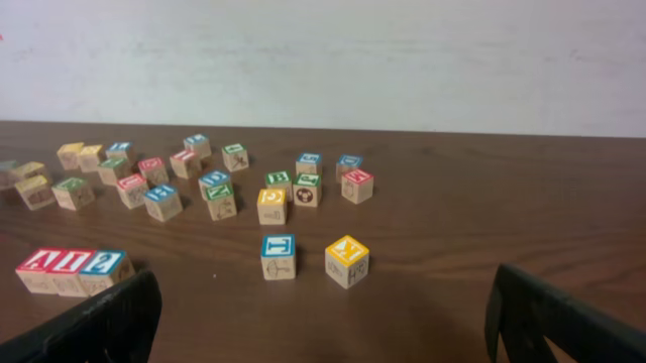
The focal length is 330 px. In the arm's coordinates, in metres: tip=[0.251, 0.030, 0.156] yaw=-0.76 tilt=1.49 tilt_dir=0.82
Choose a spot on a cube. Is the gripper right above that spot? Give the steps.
Cube: pixel (346, 252)
Spot straight below the gripper: below the image
Error right in the image ~ 0.019 m
Error up in the image ~ 0.164 m
Image right, in the arm's axes = (cos(yaw), sin(yaw)) = (cos(-0.76), sin(-0.76)) = (0.725, -0.689)
Image up, in the arm's axes = (-sin(yaw), cos(yaw)) = (0.689, 0.725)
Move = error right * image right + error up * image up = 0.019 * (0.725, -0.689) + 0.164 * (0.689, 0.725) = (0.127, 0.106) m
Target = tip + move = (0.251, 0.030) + (0.127, 0.106) = (0.378, 0.136) m
Length of the move = sqrt(0.127**2 + 0.106**2) = 0.165 m
Lined up (within 0.02 m)? 0.165 >= 0.02, so no
